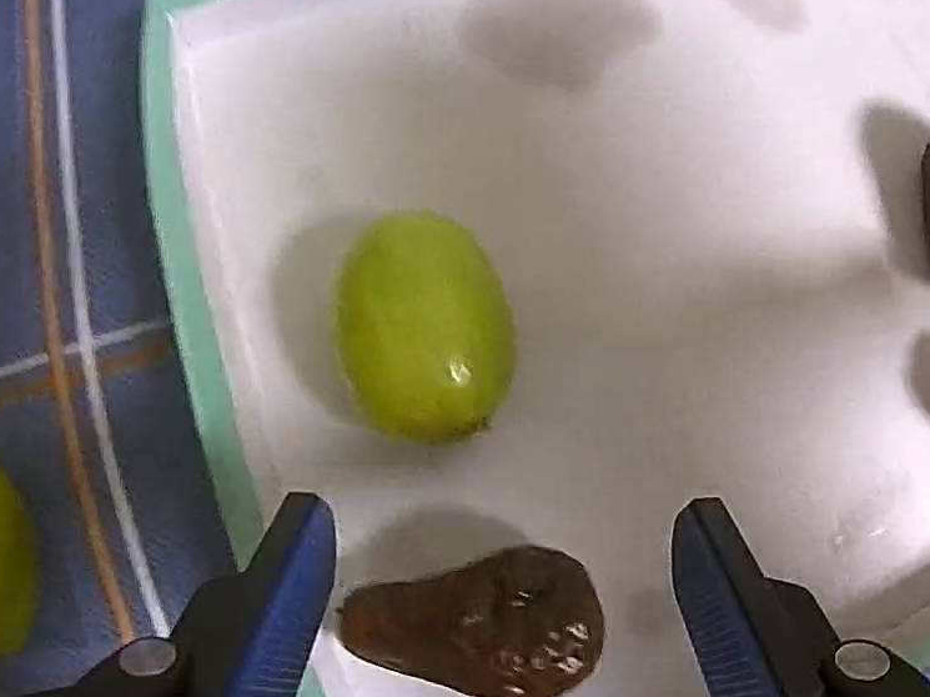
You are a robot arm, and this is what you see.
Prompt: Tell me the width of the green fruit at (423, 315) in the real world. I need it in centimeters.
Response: 3.6 cm

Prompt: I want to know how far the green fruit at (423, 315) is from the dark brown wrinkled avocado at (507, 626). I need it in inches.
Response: 2.6 in

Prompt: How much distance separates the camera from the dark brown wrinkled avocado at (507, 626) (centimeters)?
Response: 14.6 cm

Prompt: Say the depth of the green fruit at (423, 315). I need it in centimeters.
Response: 15.2 cm

